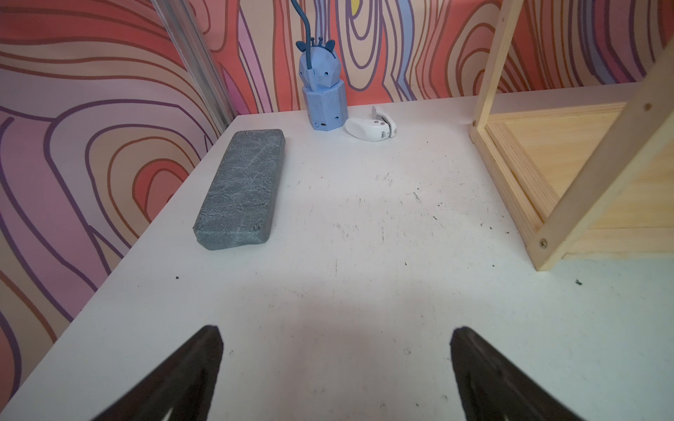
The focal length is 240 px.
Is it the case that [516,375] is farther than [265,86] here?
No

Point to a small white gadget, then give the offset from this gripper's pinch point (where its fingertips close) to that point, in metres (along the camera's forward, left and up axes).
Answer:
(369, 127), offset (0.216, -0.041, 0.149)

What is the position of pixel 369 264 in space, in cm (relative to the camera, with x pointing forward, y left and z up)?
(20.4, -2.6, -4.7)

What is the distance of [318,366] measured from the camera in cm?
16.0

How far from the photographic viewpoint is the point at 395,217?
0.234 meters

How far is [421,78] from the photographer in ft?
1.297

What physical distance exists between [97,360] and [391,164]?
1.048ft

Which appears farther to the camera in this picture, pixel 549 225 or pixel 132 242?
pixel 132 242

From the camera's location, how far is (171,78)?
0.362 meters

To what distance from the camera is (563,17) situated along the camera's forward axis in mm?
323

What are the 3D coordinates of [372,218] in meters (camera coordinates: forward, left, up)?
(0.237, -0.035, -0.011)

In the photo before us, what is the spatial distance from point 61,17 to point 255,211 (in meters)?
0.257

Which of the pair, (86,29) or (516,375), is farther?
(86,29)

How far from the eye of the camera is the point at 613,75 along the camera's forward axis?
352 mm

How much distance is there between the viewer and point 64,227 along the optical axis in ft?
0.740

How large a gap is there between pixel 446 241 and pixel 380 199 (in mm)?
76

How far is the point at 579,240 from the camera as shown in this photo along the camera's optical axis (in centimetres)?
16.6

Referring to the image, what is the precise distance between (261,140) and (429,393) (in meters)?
0.293
